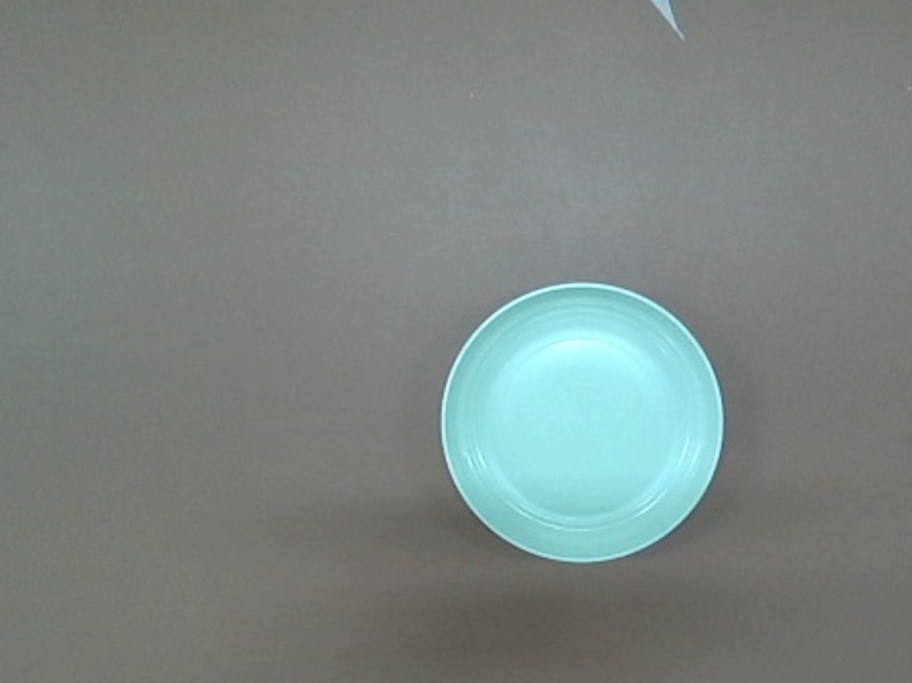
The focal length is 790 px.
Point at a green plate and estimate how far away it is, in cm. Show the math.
Pixel: (582, 414)
Opposite edges: (442, 422), (722, 422)
Size in the image = 722 - 442 = 280 px
True size ≈ 19.6 cm
Distance from the camera = focal length × true size / size in the image = 790 × 19.6 / 280 = 55.3 cm
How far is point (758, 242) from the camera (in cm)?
55.4
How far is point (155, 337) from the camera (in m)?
0.573
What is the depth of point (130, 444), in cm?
58.5
